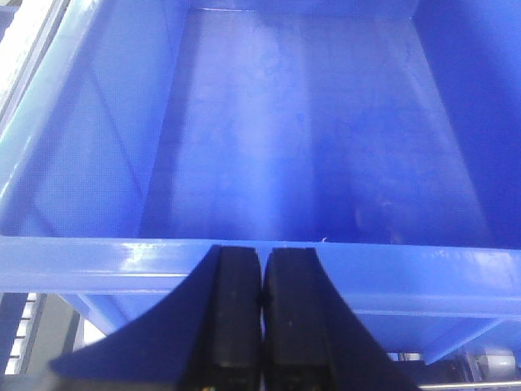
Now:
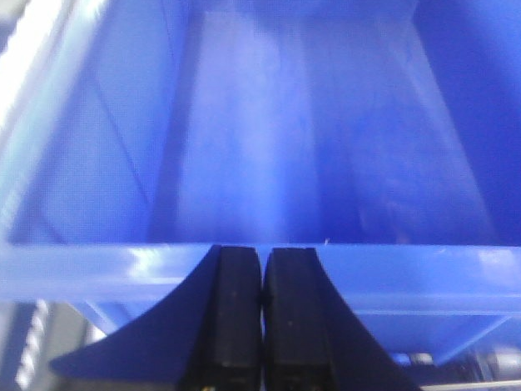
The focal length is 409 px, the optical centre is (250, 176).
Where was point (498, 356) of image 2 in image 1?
[489, 357]
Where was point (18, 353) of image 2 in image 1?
[9, 344]
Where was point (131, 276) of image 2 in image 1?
[124, 270]
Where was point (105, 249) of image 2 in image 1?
[98, 243]
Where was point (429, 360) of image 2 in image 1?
[419, 360]
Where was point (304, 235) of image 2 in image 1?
[299, 233]
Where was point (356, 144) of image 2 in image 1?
[353, 143]
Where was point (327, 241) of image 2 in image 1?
[324, 240]
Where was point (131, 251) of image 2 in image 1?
[124, 245]
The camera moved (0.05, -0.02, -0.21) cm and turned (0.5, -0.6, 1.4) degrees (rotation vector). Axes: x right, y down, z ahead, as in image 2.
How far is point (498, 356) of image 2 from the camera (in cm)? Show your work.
Match in image 1: (489, 357)
Lens distortion: small
Corrected for the turn = (489, 357) rotated by (-0.5, 0.6, -1.4) degrees = (500, 356)
Parallax in x = 500 - 498 = 2 px, too small to triangulate
Depth ≈ 30.4 cm
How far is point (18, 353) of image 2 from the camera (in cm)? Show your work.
Match in image 1: (9, 344)
Lens distortion: small
Corrected for the turn = (9, 344) rotated by (-0.5, 0.6, -1.4) degrees = (18, 353)
Parallax in x = 18 - 18 = 0 px, too small to triangulate
Depth ≈ 29.4 cm
